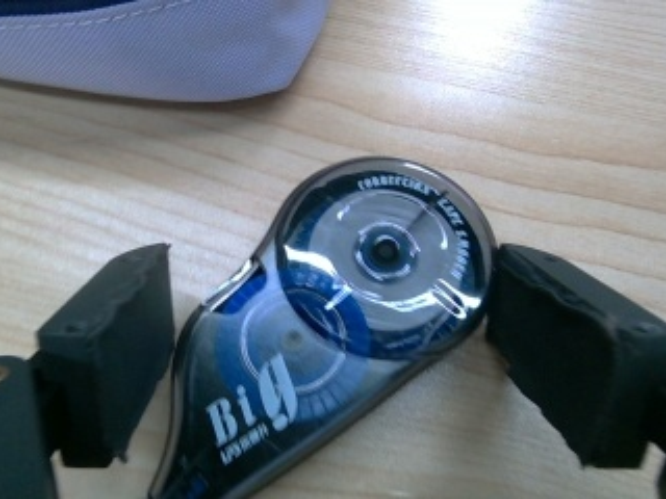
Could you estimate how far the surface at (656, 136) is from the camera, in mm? About 135 mm.
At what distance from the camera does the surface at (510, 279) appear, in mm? It's 84 mm away.
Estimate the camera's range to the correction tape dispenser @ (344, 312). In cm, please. 8 cm from the camera.
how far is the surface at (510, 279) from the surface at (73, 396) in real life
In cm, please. 7 cm or so.
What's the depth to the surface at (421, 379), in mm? Its depth is about 101 mm.
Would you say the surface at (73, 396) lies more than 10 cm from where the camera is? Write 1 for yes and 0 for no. 0
